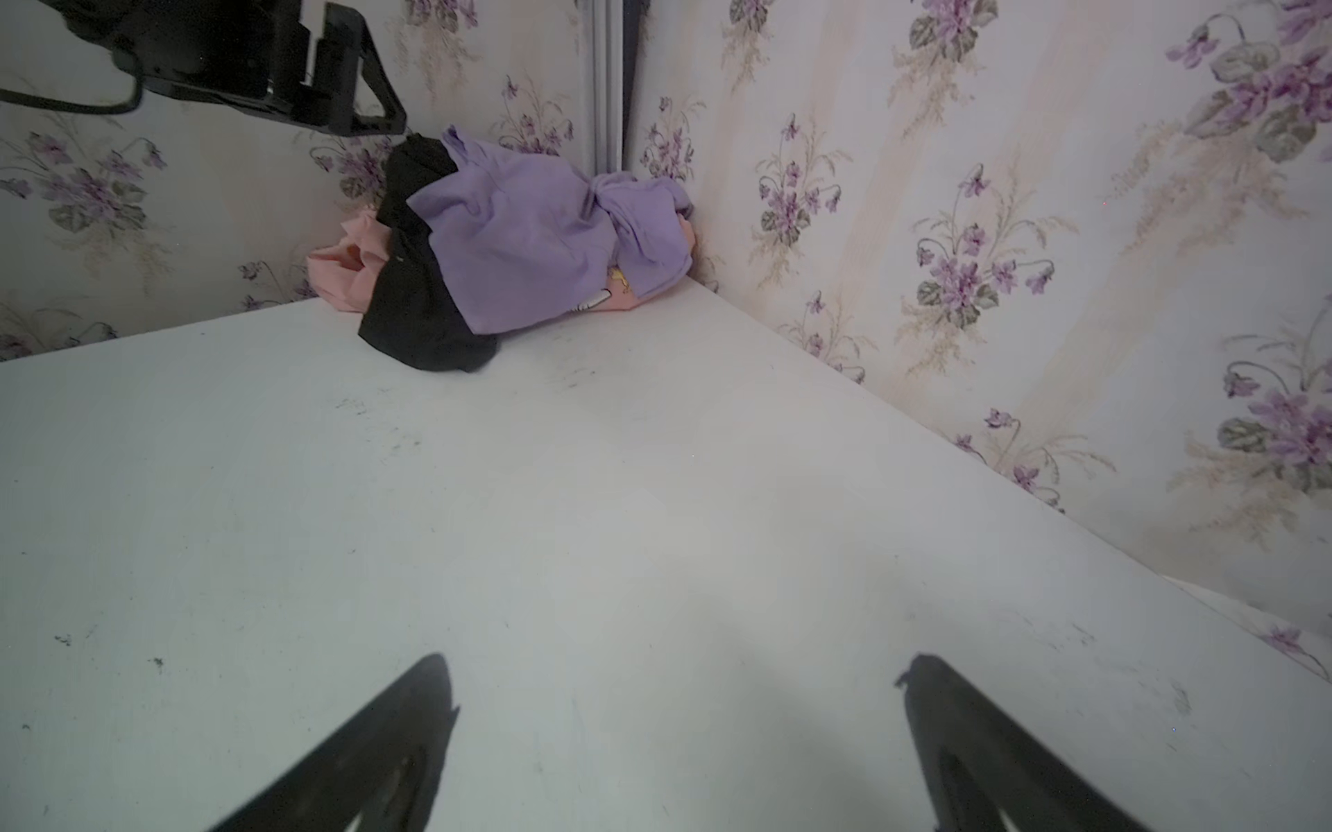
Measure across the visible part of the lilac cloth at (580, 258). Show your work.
Physical span ≈ 29.4 cm
Endpoints: (424, 221), (677, 281)
Span in pixels = √((677 − 424)² + (281 − 221)²) = 260 px
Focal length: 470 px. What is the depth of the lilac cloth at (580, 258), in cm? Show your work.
Distance = focal length × physical span ÷ span in pixels = 470 × 29.4 ÷ 260 = 53.1 cm
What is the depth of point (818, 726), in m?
0.25
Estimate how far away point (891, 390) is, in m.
0.50
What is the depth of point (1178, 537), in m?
0.36
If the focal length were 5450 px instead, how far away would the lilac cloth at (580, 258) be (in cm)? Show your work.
Distance = focal length × physical span ÷ span in pixels = 5450 × 29.4 ÷ 260 = 616.3 cm
